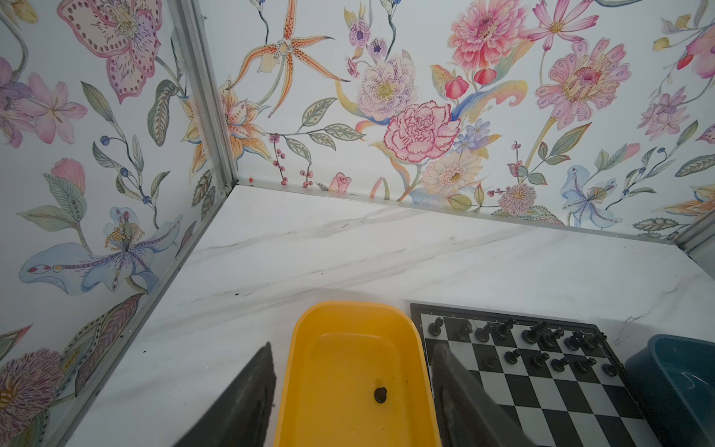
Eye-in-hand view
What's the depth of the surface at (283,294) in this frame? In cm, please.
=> 41.5 cm
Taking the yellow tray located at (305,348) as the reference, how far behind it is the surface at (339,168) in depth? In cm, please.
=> 26.6 cm
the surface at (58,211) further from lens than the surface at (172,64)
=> no
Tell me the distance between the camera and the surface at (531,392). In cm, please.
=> 33.6 cm
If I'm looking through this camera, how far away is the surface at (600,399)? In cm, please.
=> 34.0 cm
